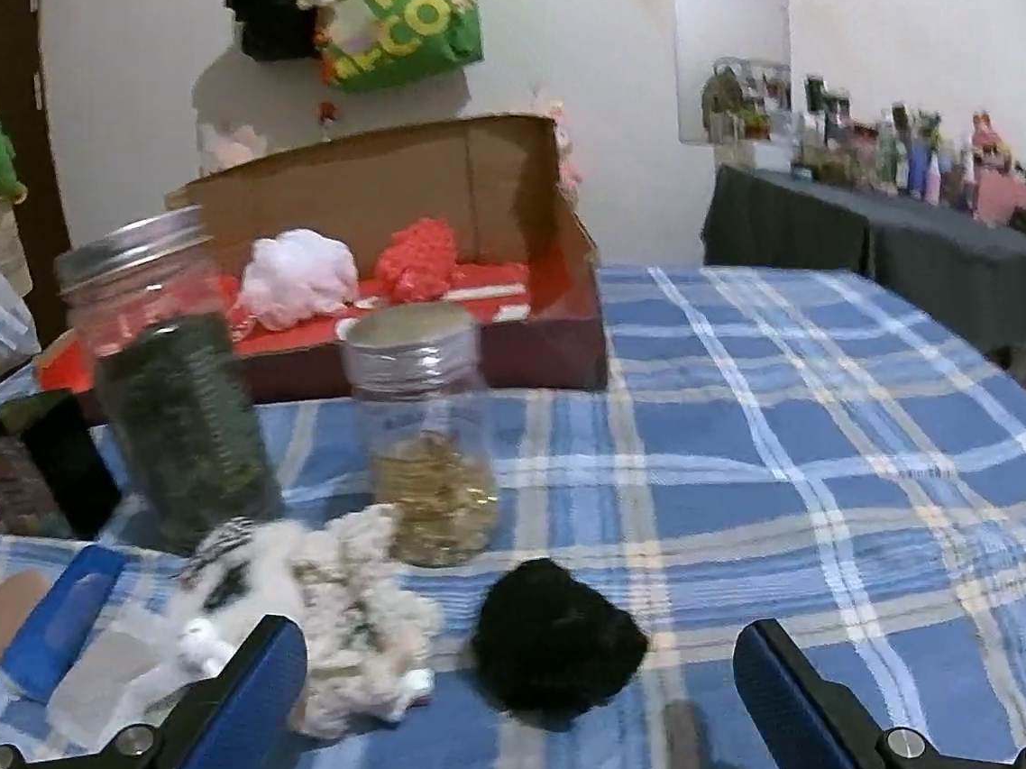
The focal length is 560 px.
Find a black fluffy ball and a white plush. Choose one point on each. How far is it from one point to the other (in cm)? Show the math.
Black fluffy ball: at (559, 645), depth ~ 12.5 cm
White plush: at (350, 624), depth ~ 15.1 cm
Offset across the image ~ 5.8 cm
Depth offset = 15.1 - 12.5 = 2.6 cm
Total distance = sqrt(offset across the image**2 + depth offset**2) = sqrt(5.8**2 + 2.6**2) = 6.4 cm
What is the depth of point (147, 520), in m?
0.22
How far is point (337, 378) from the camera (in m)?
0.26
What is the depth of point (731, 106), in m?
1.05
